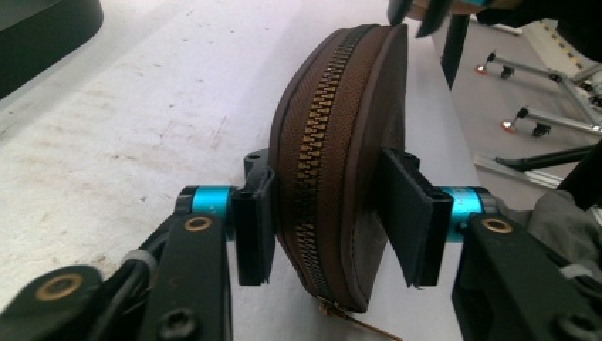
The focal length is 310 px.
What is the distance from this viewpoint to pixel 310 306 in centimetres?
12.5

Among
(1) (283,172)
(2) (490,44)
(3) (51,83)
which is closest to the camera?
(1) (283,172)

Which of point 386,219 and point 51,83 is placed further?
point 51,83

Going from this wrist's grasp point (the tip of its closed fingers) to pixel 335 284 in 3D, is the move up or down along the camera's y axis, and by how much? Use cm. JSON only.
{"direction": "down", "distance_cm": 2.6}

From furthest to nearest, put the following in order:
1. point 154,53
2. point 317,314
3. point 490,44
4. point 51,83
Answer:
point 490,44
point 154,53
point 51,83
point 317,314

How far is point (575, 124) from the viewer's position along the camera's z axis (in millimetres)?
1643

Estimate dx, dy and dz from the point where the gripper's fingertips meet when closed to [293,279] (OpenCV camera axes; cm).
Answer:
(-1.3, 3.9, 1.7)

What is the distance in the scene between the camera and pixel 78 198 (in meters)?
0.136

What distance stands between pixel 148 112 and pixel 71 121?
0.124 feet

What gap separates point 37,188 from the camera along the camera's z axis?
0.136 m

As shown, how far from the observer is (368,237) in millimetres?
98

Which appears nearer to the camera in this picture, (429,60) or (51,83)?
(51,83)

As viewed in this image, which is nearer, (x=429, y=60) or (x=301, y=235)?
(x=301, y=235)

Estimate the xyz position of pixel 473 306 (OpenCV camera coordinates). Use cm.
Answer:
(3.8, 3.0, 6.7)

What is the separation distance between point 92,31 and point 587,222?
0.461 m

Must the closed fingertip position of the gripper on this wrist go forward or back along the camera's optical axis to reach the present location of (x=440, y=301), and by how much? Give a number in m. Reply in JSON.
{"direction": "forward", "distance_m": 0.024}

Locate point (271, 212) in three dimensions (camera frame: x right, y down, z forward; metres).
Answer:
(-0.008, 0.011, 0.084)

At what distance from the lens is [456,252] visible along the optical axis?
0.155 metres

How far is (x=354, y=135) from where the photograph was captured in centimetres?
8.0

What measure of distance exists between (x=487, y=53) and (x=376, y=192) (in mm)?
2673

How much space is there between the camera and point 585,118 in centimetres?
182.4

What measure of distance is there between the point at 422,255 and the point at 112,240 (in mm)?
120

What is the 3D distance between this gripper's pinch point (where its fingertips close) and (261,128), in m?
0.089

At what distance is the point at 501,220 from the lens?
7.1cm

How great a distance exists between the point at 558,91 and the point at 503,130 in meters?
0.862

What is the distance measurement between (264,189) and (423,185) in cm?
4.0

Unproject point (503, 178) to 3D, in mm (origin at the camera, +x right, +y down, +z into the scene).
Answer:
(885, 35, 1341)
